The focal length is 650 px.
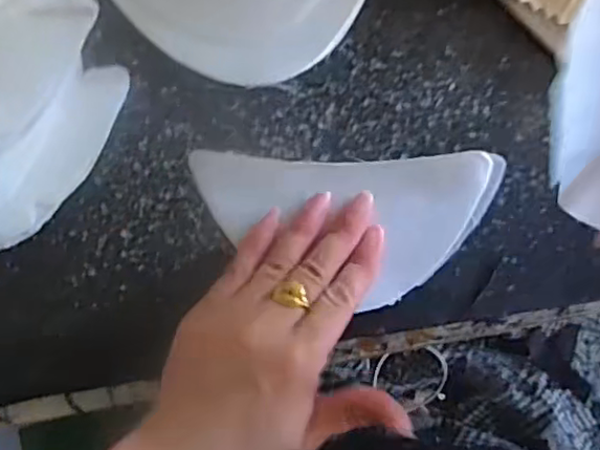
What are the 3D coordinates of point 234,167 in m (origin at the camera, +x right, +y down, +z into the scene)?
(-0.033, -0.029, 0.340)

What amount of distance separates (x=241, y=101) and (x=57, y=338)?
0.529 ft

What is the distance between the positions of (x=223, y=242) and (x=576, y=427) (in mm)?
279

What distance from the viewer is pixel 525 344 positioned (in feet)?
1.447

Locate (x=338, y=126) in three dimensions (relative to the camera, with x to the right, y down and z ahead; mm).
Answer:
(20, -49, 339)

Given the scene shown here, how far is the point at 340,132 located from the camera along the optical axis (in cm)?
33.9

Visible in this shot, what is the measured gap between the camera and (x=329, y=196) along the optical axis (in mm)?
331

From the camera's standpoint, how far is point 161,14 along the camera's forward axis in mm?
346

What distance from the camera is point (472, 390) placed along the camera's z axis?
1.424 feet

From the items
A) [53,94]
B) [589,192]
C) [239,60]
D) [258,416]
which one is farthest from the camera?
[239,60]

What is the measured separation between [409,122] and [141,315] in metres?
0.172

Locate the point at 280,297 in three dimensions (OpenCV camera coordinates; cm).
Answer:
(-0.9, 3.5, 30.7)

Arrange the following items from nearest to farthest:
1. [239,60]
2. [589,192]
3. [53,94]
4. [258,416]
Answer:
[589,192] → [258,416] → [53,94] → [239,60]

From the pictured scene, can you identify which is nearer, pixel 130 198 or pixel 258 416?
pixel 258 416

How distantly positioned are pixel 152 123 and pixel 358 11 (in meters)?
0.119

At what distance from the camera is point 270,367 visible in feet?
0.936

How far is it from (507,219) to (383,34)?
112 millimetres

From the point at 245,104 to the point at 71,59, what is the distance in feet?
0.278

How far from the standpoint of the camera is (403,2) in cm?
33.7

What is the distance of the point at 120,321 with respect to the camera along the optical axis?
0.349m

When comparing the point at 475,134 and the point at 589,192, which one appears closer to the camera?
the point at 589,192

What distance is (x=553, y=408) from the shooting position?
1.401 feet

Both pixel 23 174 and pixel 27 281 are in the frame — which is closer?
pixel 23 174
